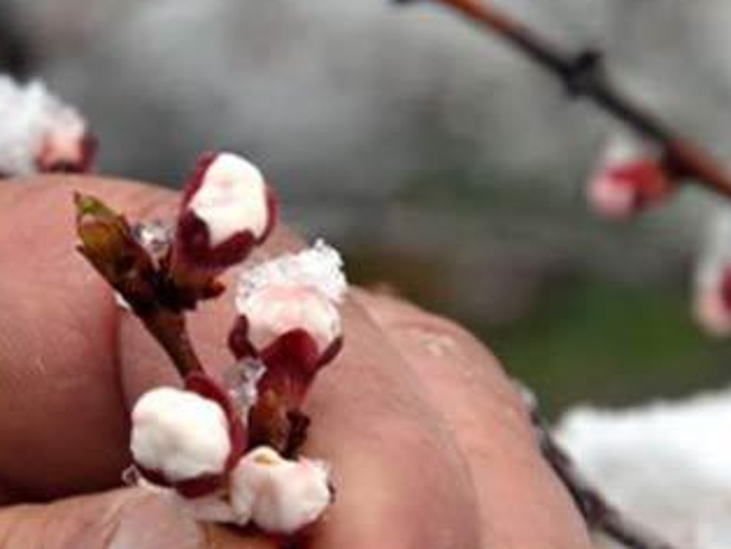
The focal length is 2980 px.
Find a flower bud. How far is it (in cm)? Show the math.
Position in the image: (219, 219)
Edges: (192, 287), (245, 161)
Apparent span = √((245 - 192)² + (287 - 161)²) = 137 px
Real span ≈ 1.0 cm
Depth = focal length × real span / apparent span = 2980 × 1.0 / 137 = 21.8 cm
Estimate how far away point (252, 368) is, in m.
0.232
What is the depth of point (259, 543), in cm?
23.6
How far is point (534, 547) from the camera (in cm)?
26.2
